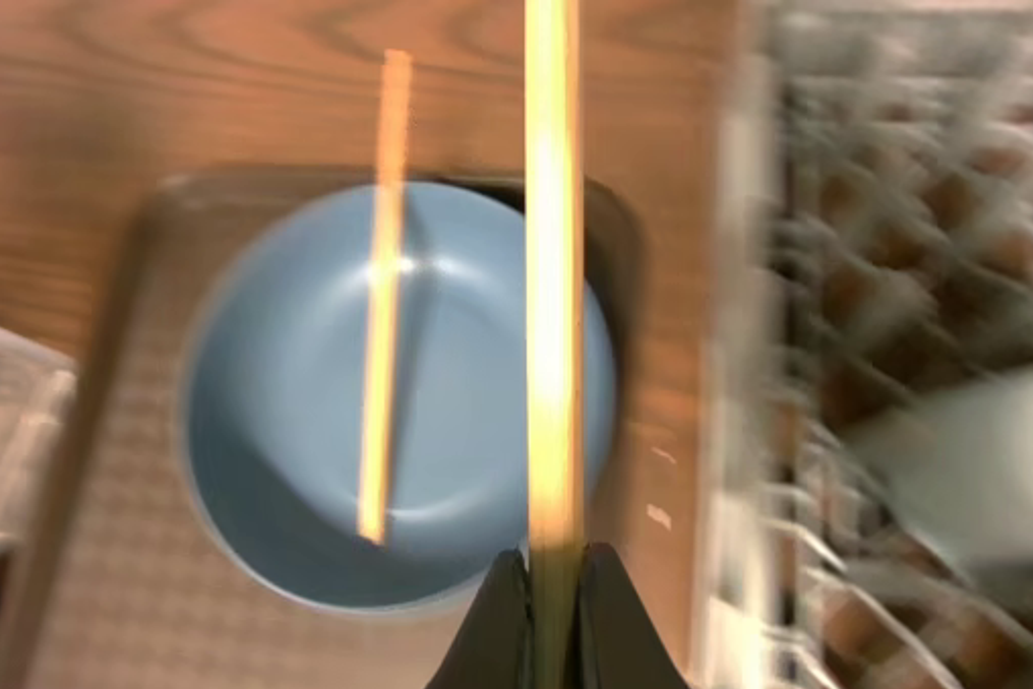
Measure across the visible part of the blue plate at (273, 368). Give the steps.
Real size ≈ 20.0 cm
Edges: (353, 190), (353, 610)
Apparent size = 610 − 190 = 420 px
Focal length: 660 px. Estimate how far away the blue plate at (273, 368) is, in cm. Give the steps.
Depth = focal length × real size / apparent size = 660 × 20.0 / 420 = 31.4 cm
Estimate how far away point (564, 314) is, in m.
0.083
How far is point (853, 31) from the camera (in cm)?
32.3
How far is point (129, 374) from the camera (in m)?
0.372
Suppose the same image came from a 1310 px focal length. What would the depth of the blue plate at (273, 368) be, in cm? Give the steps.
Depth = focal length × real size / apparent size = 1310 × 20.0 / 420 = 62.4 cm
